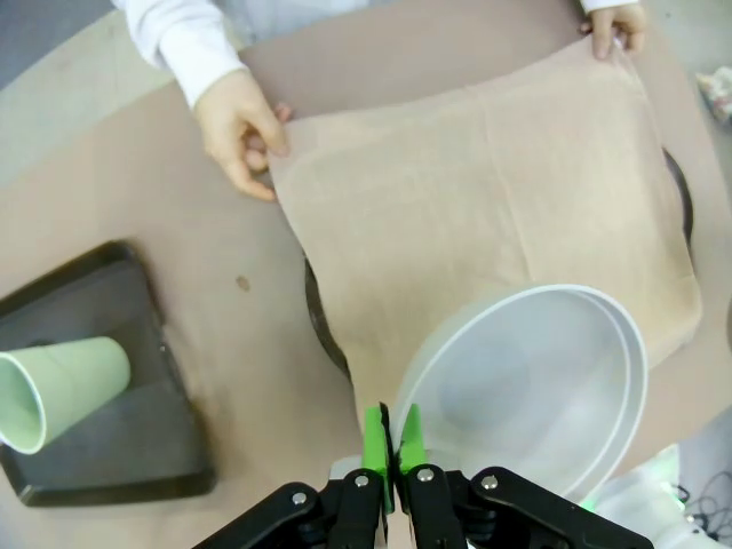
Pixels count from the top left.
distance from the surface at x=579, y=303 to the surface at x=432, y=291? 22.7 centimetres
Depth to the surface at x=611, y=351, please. Maybe 15.1 centimetres.
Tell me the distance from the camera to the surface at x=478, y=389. Somewhere near 16.2 centimetres.
